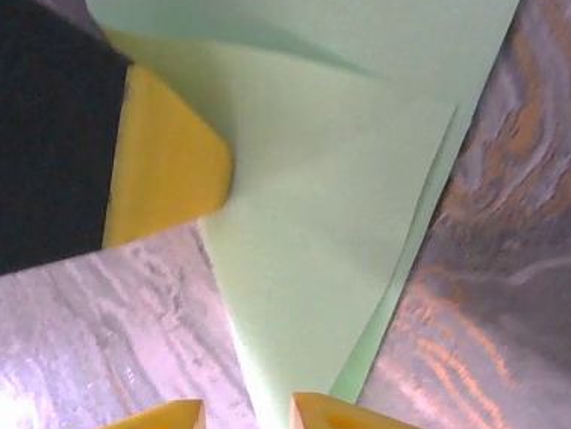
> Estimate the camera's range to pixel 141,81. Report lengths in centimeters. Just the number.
10.9
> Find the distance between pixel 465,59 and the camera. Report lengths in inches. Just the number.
4.4
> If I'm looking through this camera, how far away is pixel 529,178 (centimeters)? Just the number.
10.9
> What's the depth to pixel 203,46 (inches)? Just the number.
5.6
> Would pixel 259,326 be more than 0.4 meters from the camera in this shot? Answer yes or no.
no
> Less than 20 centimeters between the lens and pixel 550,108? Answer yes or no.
yes
